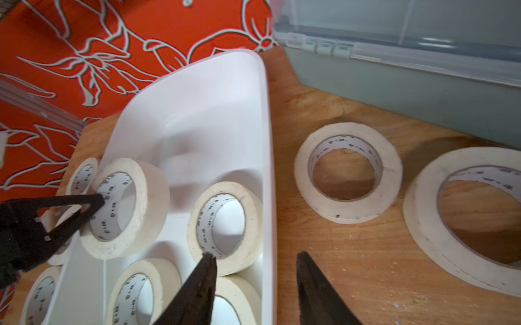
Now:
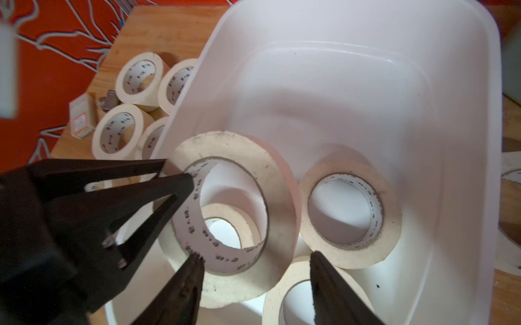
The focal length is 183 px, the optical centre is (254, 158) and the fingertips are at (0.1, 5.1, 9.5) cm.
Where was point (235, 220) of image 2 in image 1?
[148, 270]
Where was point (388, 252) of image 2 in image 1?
[254, 246]
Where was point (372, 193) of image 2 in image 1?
[238, 202]
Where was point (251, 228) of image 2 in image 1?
[162, 272]
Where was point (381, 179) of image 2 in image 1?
[241, 188]
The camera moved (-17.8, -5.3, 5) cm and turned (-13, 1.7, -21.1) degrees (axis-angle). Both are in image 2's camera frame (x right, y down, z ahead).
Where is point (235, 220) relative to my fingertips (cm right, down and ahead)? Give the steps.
Match in image 1: (148, 270)
Lens distortion: small
With the camera's turn undone = (148, 270) rotated by (13, -1.7, 21.1) degrees = (125, 180)
Parallax in x = 125 - 235 = -110 px
Pixels from centre = 125 - 254 = -129 px
Depth = (focal length * move right - pixels from centre * move ahead) / parallax = (183 * (-17.8) - (-129) * 5) / (-110) = (-3257.4 - (-645)) / (-110) = -2612.4 / (-110) = 23.7 cm
Right of the camera ~ -2.5 cm
Down from the camera ~ 7.5 cm
Offset = (right, down, depth) - fingertips = (-2.5, 7.5, 23.7) - (0.1, 5.1, 9.5) = (-2.6, 2.4, 14.2) cm
Between the fingers? no
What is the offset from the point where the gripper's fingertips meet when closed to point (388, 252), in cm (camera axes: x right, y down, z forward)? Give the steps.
Match in image 1: (254, 246)
Lens distortion: small
With the camera's turn undone = (254, 246) rotated by (13, -1.7, 21.1) degrees = (227, 194)
Parallax in x = 227 - 388 = -161 px
Pixels from centre = 227 - 254 = -27 px
Depth = (focal length * move right - pixels from centre * move ahead) / parallax = (183 * (-17.8) - (-27) * 5) / (-161) = (-3257.4 - (-135)) / (-161) = -3122.4 / (-161) = 19.4 cm
Right of the camera ~ 14.2 cm
Down from the camera ~ 9.4 cm
Offset = (right, down, depth) - fingertips = (14.2, 9.4, 19.4) - (0.1, 5.1, 9.5) = (14.1, 4.3, 9.9) cm
Between the fingers? no
